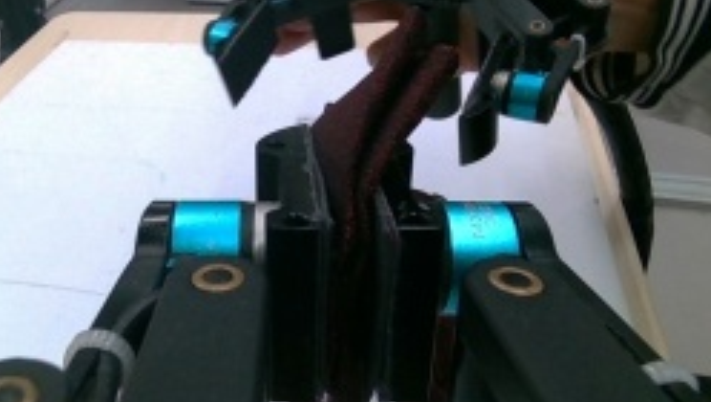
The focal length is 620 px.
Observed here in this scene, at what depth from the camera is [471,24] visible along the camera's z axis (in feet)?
0.837

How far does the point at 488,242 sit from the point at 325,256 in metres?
0.022

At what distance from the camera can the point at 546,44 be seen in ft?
0.698

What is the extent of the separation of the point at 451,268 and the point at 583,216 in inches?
14.83

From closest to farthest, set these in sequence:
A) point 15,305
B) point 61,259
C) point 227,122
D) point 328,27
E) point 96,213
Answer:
point 328,27, point 15,305, point 61,259, point 96,213, point 227,122

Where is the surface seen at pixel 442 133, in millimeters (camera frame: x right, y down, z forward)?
(68, -54, 505)

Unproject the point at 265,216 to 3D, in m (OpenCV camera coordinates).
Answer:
(-0.013, 0.002, 0.085)

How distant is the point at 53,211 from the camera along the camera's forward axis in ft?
1.409

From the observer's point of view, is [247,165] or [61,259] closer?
[61,259]

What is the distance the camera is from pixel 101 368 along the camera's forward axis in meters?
0.061

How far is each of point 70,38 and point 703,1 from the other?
24.51 inches

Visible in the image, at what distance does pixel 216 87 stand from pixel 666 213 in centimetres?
122.3

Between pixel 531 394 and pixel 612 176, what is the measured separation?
1.446 ft

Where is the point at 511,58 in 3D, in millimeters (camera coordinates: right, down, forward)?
(51, -47, 211)

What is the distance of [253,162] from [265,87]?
0.359ft

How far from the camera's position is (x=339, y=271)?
0.091 meters

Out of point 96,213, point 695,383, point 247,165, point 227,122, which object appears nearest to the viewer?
point 695,383

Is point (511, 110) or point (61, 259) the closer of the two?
point (511, 110)

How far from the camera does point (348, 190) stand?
9.3 cm

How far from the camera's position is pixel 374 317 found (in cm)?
9.0

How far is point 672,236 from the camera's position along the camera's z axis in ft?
4.647

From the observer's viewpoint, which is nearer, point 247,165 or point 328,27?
point 328,27

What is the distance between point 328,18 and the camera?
0.874ft
